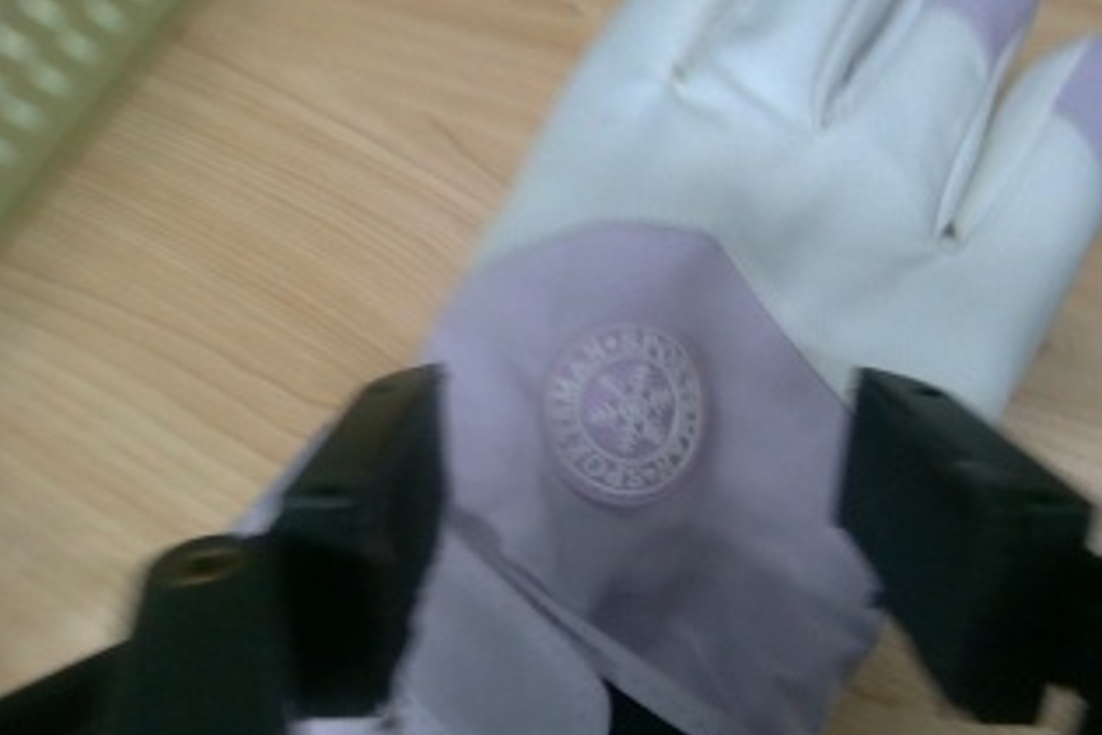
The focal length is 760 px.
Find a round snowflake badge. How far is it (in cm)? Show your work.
Location: (624, 393)
Endpoints: (624, 327), (624, 502)
Size in pixels = 502 − 327 = 175 px
True size ≈ 2.4 cm
Depth = focal length × true size ÷ size in pixels = 760 × 2.4 ÷ 175 = 10.4 cm
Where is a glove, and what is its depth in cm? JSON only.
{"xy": [788, 218], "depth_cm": 11.4}
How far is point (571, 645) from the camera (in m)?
0.093
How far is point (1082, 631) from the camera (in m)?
0.066
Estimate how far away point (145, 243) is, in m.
0.249
